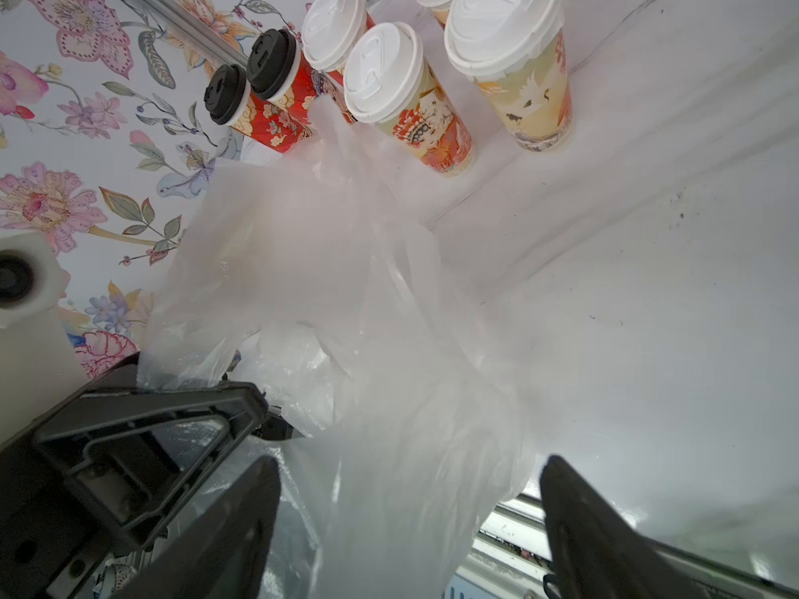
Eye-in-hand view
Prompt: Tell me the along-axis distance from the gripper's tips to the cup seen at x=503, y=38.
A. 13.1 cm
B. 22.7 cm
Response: B.

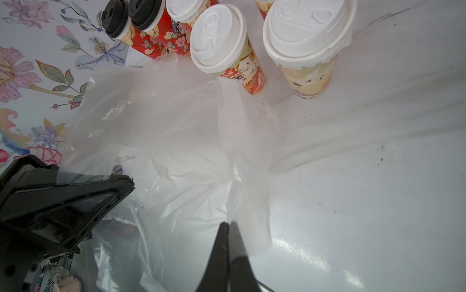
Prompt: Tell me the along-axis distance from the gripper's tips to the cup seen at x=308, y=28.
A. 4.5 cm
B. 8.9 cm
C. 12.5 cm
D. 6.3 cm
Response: C.

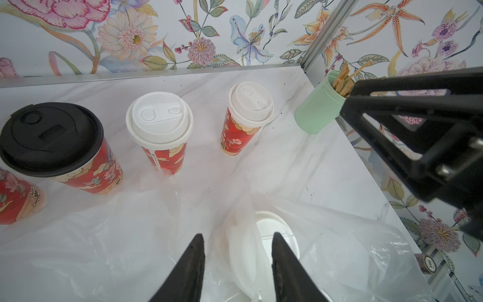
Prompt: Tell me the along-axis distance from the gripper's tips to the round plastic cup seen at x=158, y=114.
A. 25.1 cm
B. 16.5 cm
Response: B.

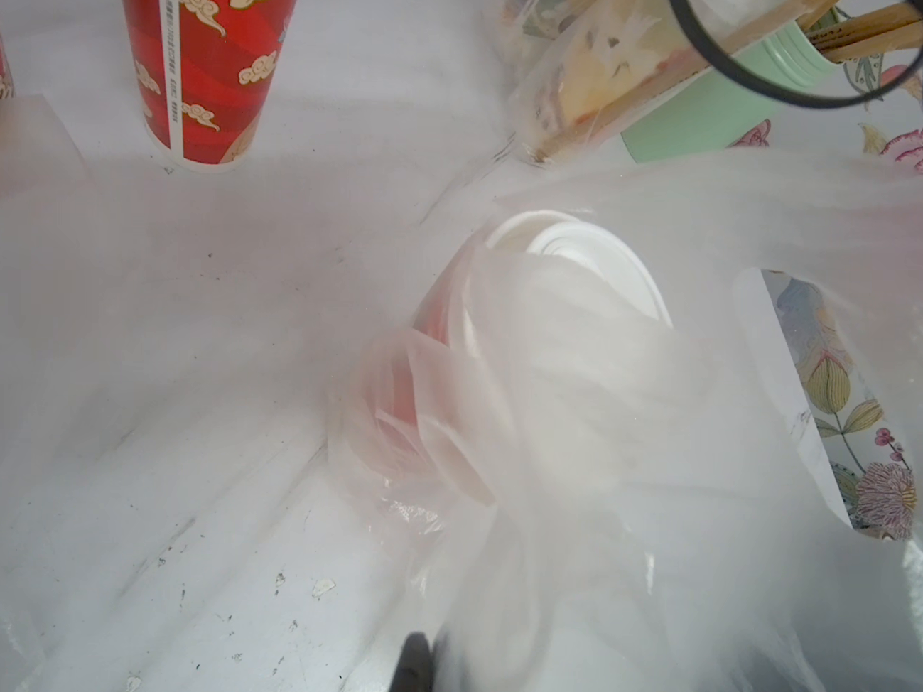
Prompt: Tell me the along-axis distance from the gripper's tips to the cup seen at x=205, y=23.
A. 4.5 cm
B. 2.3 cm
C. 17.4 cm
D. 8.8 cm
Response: C.

